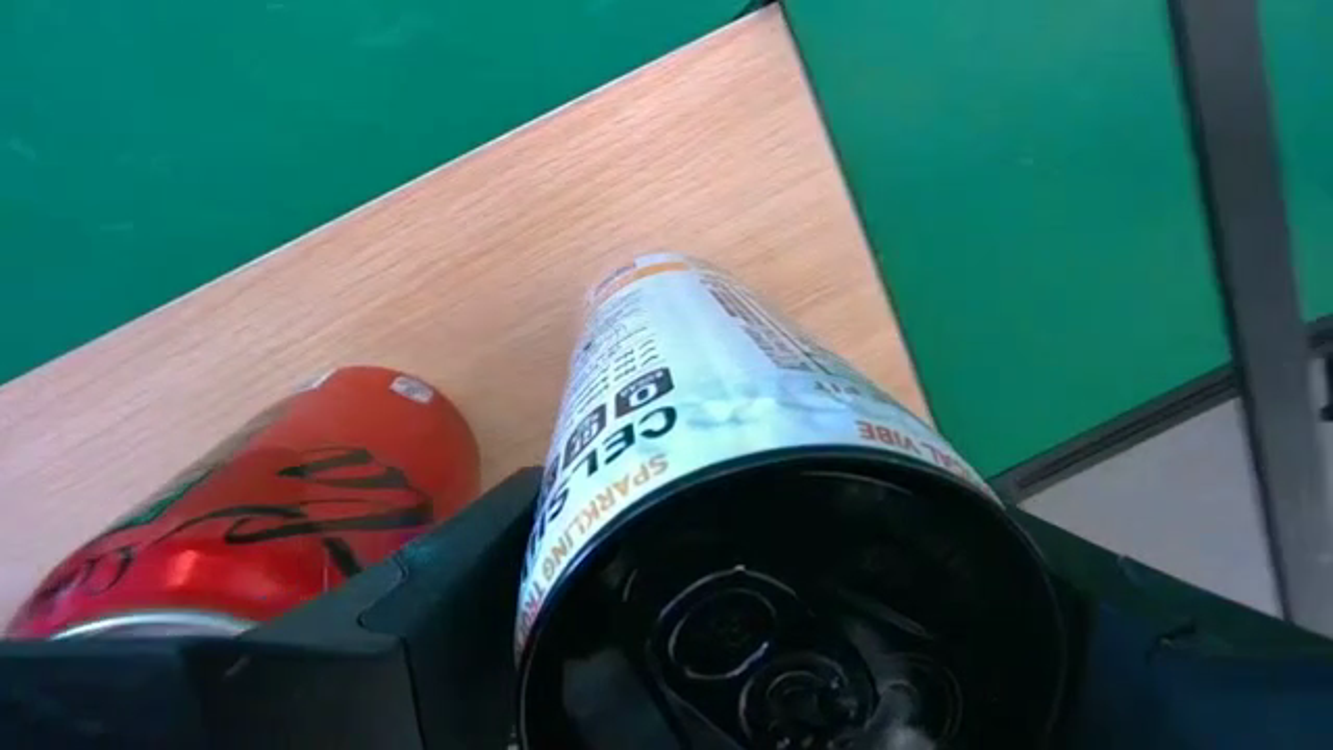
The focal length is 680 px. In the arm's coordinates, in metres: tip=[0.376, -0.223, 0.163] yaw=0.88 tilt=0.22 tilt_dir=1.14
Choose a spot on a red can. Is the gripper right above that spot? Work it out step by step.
Red can: at (253, 523)
Where the gripper would land: (734, 498)
Gap right in the image: about -0.077 m
Gap up in the image: about -0.003 m
Image right, in the arm's axes = (cos(yaw), sin(yaw)) = (cos(0.88), sin(0.88)) = (0.637, 0.771)
Image up, in the arm's axes = (-sin(yaw), cos(yaw)) = (-0.771, 0.637)
Move = gap right * image right + gap up * image up = -0.077 * (0.637, 0.771) + (-0.003) * (-0.771, 0.637) = (-0.047, -0.061) m
Target = tip + move = (0.376, -0.223) + (-0.047, -0.061) = (0.329, -0.284) m
Distance to move = sqrt((-0.047)^2 + (-0.061)^2) = 0.077 m
Lined up (within 0.02 m)? 0.077 >= 0.02, so no
